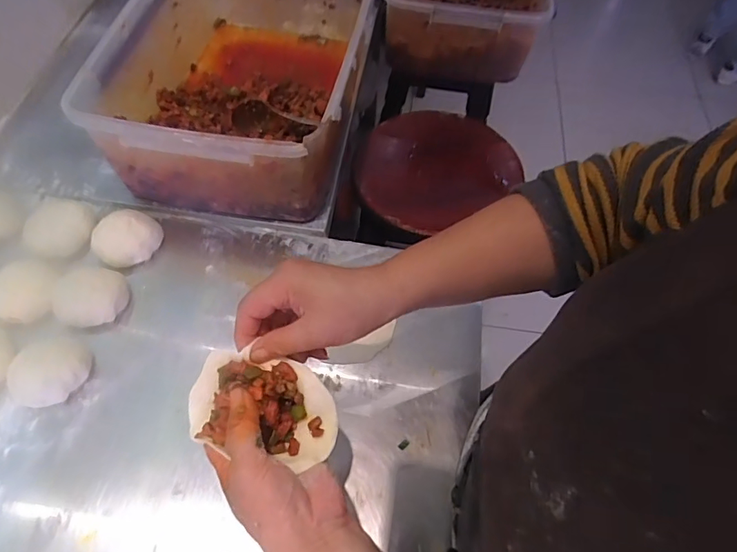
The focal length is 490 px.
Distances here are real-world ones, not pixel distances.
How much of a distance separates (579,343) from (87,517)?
0.473 m

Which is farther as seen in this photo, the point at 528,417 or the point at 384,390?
the point at 384,390

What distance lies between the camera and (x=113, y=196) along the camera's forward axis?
64.8cm

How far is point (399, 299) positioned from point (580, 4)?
2.340 ft

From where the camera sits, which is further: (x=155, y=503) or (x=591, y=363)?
(x=155, y=503)

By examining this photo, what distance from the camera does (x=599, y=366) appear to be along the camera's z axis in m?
0.229

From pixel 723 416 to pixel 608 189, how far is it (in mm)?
187

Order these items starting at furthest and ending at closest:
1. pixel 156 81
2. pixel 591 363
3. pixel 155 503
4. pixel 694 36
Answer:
pixel 694 36
pixel 156 81
pixel 155 503
pixel 591 363

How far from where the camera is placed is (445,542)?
0.470 metres

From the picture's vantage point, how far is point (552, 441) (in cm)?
22.6

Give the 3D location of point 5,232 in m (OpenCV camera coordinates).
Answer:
(-0.474, -0.057, 0.633)

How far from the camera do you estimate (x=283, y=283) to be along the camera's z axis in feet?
1.145

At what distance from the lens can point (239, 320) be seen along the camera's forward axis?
358 mm

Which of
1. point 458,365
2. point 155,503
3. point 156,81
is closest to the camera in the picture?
point 155,503

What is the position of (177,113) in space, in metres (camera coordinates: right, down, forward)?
(-0.275, -0.233, 0.697)

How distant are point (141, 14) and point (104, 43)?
0.098 metres

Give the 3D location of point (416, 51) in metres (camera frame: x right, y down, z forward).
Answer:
(0.089, -0.419, 0.905)

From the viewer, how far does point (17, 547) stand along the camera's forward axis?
44.7 centimetres

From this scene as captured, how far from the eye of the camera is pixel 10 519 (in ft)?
1.497

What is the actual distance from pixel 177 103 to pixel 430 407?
559 millimetres

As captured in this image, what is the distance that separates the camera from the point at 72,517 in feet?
1.513

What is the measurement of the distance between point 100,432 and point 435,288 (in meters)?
0.388
